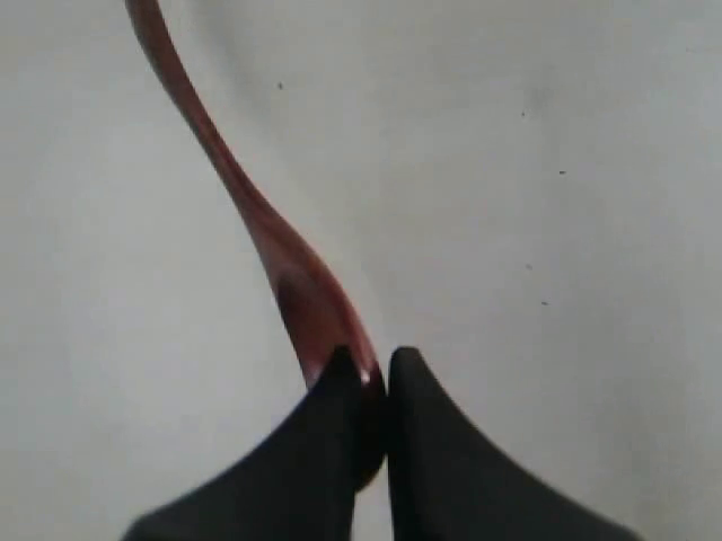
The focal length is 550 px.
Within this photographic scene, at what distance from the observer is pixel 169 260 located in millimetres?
244

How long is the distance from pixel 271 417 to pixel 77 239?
115 mm

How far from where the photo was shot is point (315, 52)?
245mm

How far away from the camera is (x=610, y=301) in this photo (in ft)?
0.867

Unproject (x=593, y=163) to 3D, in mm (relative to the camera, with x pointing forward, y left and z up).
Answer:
(262, -109, 40)

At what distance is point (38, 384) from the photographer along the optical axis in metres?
0.243

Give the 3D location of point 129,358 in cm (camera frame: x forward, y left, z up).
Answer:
(24.5, 10.1, -4.8)

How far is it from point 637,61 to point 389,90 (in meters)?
0.118

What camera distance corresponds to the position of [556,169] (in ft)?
0.852

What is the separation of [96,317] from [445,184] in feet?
0.540

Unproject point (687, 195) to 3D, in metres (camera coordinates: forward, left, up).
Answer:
(0.267, -0.156, 0.026)

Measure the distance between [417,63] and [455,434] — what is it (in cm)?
20.2

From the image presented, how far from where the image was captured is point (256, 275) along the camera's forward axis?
0.248 metres

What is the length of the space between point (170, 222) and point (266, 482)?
19.5 cm

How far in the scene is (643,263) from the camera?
26.6cm

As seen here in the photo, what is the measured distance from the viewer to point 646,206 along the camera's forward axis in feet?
0.869

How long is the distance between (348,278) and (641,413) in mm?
154

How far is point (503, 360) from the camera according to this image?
0.260 metres
